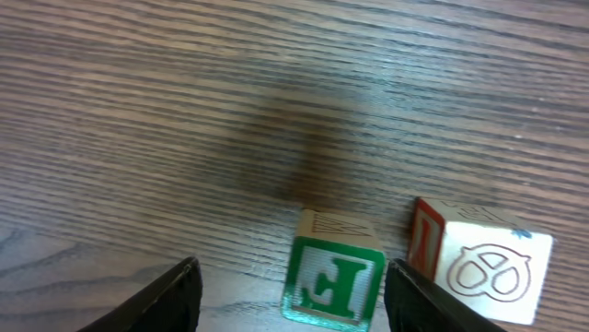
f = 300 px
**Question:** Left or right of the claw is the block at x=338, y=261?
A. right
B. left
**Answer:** A.

